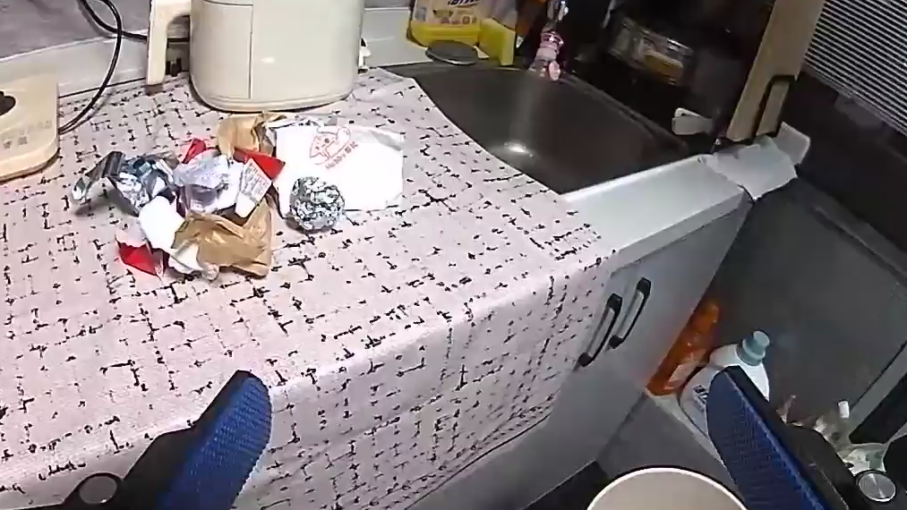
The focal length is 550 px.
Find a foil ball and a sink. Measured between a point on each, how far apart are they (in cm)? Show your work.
Foil ball: pixel (317, 203), depth ≈ 43.4 cm
Sink: pixel (559, 123), depth ≈ 89.9 cm
Difference across the image ≈ 29.7 cm
Depth difference = 89.9 - 43.4 = 46.5 cm
Distance = √(difference across the image² + depth difference²) = √(29.7² + 46.5²) = 55.2 cm
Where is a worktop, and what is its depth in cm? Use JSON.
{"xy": [344, 328], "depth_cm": 37.1}
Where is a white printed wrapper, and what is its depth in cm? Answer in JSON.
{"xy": [353, 167], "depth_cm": 48.0}
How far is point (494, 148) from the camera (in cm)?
92.0
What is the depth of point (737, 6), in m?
0.899
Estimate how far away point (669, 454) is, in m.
1.070
